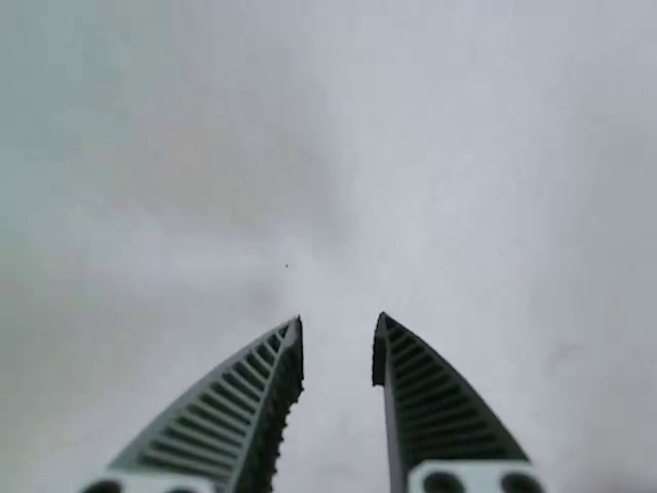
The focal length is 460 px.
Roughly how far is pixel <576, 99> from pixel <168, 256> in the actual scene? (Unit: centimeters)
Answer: They're about 14.3cm apart.
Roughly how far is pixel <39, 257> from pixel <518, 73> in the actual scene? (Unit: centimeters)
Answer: They're about 16.3cm apart.
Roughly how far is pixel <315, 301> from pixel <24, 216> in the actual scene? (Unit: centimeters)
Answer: They're about 9.3cm apart.
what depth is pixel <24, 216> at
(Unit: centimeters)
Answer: About 14.1cm.
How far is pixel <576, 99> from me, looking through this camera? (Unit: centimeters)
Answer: It's roughly 15.5cm from the lens.
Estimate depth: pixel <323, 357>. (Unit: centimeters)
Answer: About 15.5cm from the camera.
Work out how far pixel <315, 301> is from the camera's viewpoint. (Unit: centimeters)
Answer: It's 15.3cm away.
